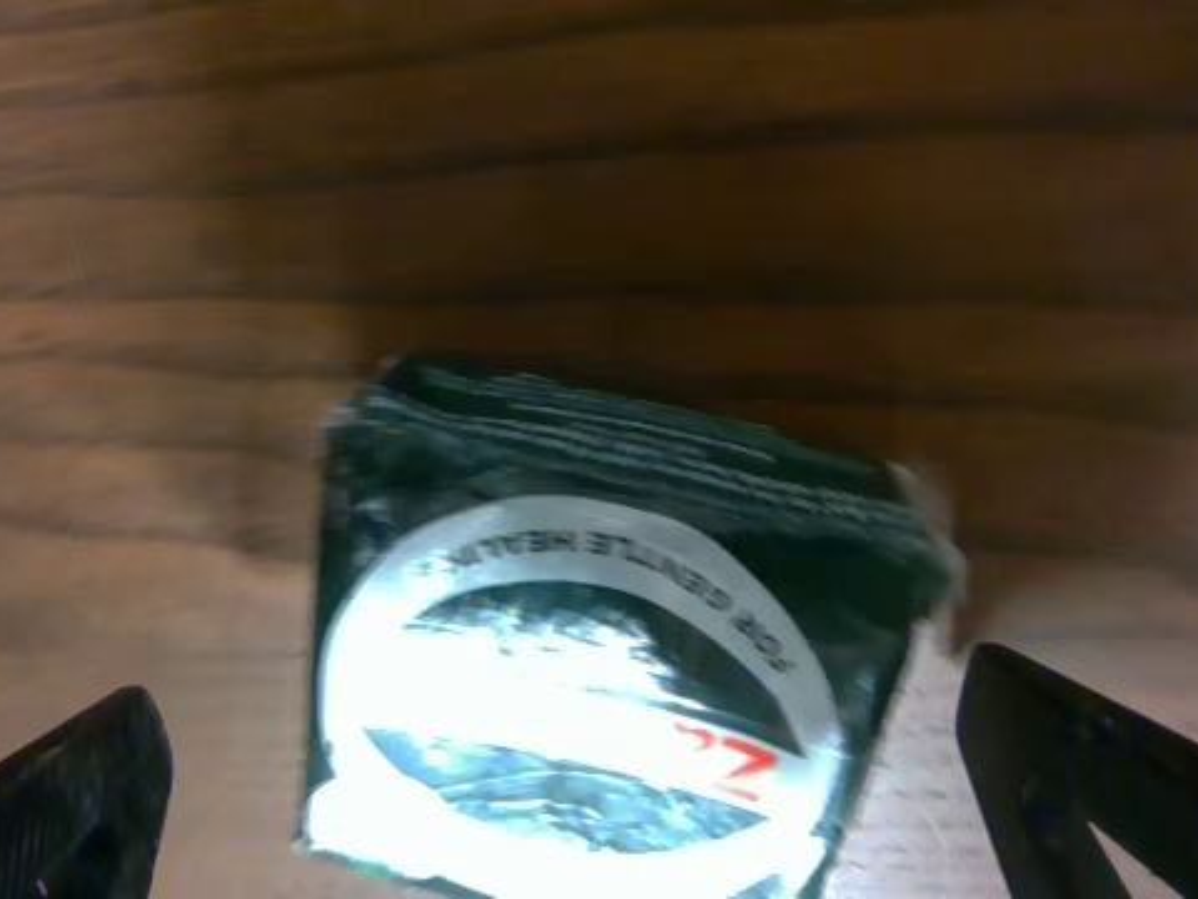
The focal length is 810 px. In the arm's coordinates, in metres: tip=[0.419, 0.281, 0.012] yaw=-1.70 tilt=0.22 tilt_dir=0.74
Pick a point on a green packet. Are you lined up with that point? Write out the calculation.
Green packet: at (632, 585)
Going straight down, the gripper lands at: (537, 743)
Gap right in the image ≈ 0.010 m
Gap up in the image ≈ 0.022 m
Image right, in the arm's axes = (cos(yaw), sin(yaw)) = (cos(-1.70), sin(-1.70)) = (-0.129, -0.992)
Image up, in the arm's axes = (-sin(yaw), cos(yaw)) = (0.992, -0.129)
Move = gap right · image right + gap up · image up = 0.010 · (-0.129, -0.992) + 0.022 · (0.992, -0.129) = (0.021, -0.013) m
Target = tip + move = (0.419, 0.281) + (0.021, -0.013) = (0.440, 0.268) m
Distance to move = √(0.021² + (-0.013)²) = 0.025 m
Lined up (within 0.02 m)? 0.025 ≥ 0.02, so no
